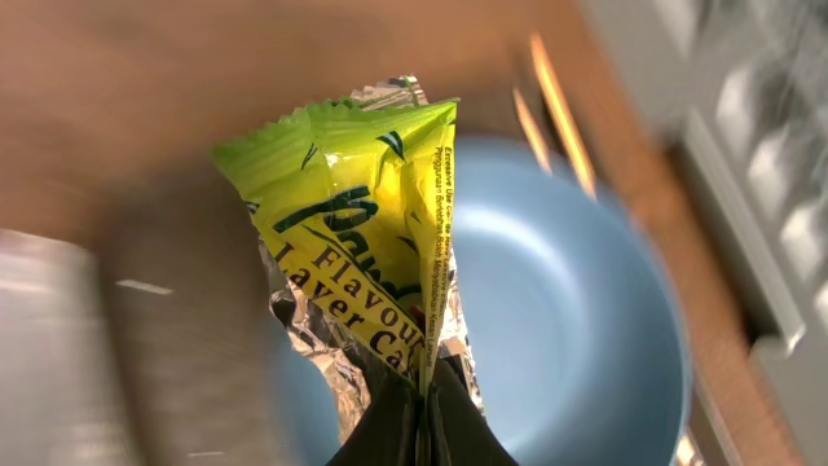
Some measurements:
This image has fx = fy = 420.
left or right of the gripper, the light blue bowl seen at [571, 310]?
Right
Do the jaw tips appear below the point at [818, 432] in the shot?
No
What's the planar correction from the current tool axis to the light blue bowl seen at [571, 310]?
0.094 meters right, then 0.082 meters down
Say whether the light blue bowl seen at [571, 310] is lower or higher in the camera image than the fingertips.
Higher
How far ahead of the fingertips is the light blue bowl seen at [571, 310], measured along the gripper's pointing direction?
0.139 meters
